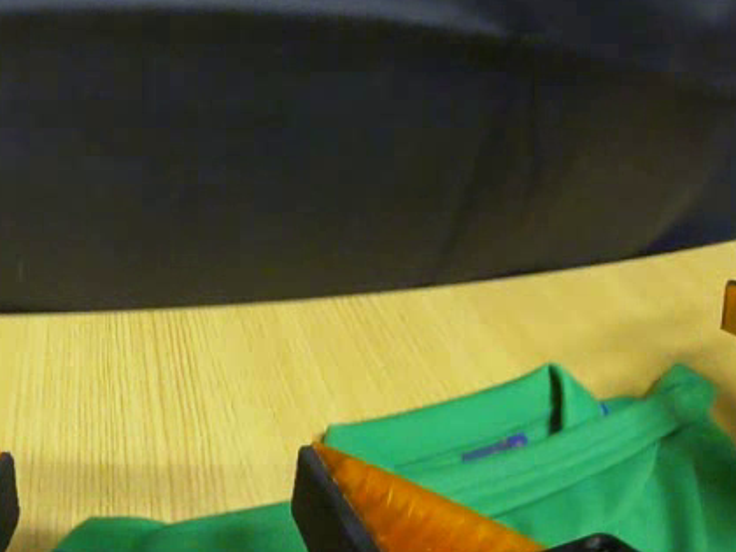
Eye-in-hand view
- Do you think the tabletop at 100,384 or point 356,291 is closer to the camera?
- the tabletop at 100,384
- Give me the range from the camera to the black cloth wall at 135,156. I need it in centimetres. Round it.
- 22cm
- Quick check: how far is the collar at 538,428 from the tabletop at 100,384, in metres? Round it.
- 0.21m
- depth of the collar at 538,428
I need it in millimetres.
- 261mm
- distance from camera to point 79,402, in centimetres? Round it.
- 21cm
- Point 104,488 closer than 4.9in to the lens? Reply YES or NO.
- NO
